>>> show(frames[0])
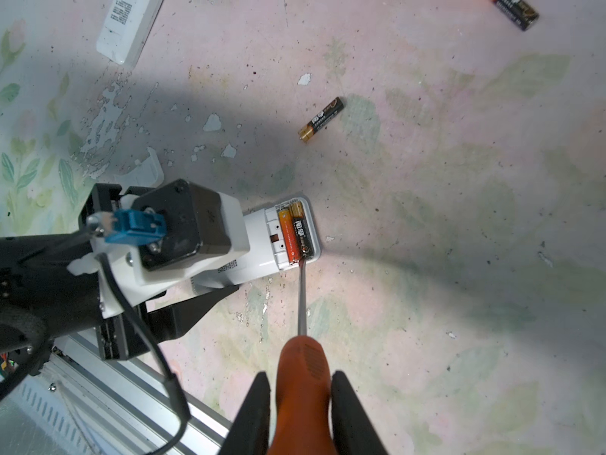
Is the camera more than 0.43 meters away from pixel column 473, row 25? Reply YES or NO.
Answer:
NO
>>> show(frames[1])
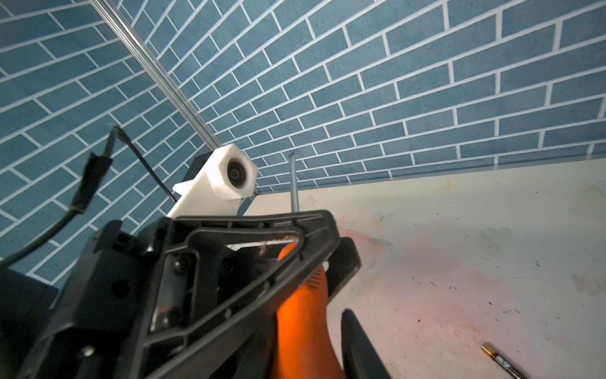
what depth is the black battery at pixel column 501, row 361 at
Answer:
0.234 meters
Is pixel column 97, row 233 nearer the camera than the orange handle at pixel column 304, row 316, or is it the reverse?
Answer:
the orange handle at pixel column 304, row 316
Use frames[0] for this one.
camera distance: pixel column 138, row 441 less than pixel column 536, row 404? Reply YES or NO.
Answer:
NO
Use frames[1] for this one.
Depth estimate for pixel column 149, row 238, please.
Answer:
0.099 meters
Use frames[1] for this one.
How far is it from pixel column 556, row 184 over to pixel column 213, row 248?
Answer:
0.528 meters
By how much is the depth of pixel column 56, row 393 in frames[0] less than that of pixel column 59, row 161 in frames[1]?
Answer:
0.217 meters
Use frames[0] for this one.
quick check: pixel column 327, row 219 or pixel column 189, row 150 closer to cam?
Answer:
pixel column 327, row 219
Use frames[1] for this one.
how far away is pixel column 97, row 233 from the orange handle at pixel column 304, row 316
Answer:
0.097 meters
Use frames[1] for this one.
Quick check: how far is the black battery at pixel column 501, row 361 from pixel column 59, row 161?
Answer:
0.870 meters
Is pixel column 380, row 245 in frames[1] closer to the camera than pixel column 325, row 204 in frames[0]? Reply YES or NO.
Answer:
NO
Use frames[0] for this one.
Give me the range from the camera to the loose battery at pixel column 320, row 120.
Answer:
0.222 meters
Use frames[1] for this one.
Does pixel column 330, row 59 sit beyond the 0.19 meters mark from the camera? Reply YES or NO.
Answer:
YES
